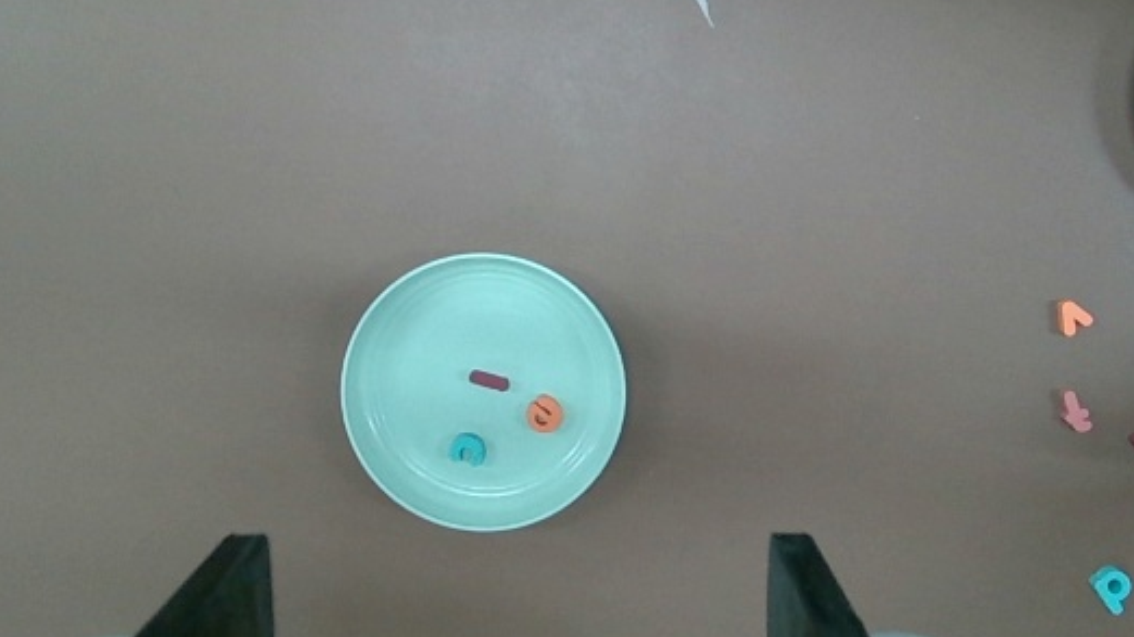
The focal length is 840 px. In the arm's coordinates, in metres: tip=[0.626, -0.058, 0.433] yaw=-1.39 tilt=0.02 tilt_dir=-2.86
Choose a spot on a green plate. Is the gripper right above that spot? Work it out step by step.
Green plate: at (474, 311)
Spot straight below the gripper: (560, 254)
Gap right in the image ≈ -0.062 m
Gap up in the image ≈ -0.039 m
Image right, in the arm's axes = (cos(yaw), sin(yaw)) = (cos(-1.39), sin(-1.39)) = (0.180, -0.984)
Image up, in the arm's axes = (-sin(yaw), cos(yaw)) = (0.984, 0.180)
Move = gap right · image right + gap up · image up = -0.062 · (0.180, -0.984) + (-0.039) · (0.984, 0.180) = (-0.050, 0.054) m
Target = tip + move = (0.626, -0.058) + (-0.050, 0.054) = (0.576, -0.004) m
Distance to move = √((-0.050)² + 0.054²) = 0.074 m
Lined up (within 0.02 m)? 0.074 ≥ 0.02, so no
